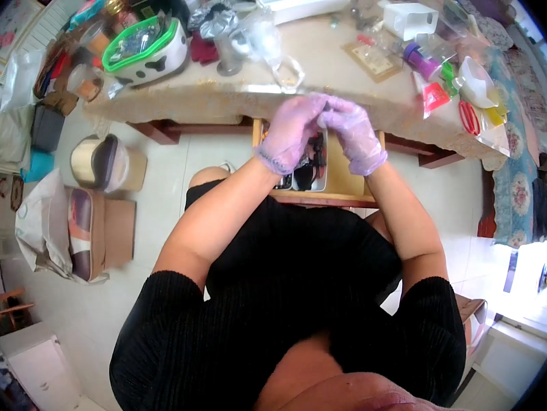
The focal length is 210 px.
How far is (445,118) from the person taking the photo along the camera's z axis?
0.36 m

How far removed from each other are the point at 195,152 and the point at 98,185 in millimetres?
450

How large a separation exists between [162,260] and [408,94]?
575 millimetres

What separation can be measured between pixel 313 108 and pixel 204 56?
0.857 ft

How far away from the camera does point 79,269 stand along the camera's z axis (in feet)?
1.63

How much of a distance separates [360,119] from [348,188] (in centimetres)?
38.3

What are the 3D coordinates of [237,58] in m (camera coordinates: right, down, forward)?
(-0.069, -0.293, 0.342)

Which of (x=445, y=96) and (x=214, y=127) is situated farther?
(x=214, y=127)

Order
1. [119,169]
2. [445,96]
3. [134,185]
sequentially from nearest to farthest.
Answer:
[445,96] < [119,169] < [134,185]

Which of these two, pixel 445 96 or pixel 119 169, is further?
pixel 119 169

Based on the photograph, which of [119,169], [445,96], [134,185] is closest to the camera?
[445,96]

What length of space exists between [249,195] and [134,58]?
33.6cm

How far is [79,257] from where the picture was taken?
0.50m

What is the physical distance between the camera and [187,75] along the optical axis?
1.180ft

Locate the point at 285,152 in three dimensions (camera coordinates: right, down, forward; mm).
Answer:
(17, -74, 291)

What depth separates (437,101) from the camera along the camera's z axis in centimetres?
34.4

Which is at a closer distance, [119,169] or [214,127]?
[119,169]

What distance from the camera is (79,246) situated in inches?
19.53

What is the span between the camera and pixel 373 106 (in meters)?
0.39

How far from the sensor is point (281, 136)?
0.930 ft

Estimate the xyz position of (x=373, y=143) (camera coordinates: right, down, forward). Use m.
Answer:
(0.157, -0.096, 0.295)

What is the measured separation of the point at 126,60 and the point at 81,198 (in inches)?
21.04

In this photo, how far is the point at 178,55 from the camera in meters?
0.31
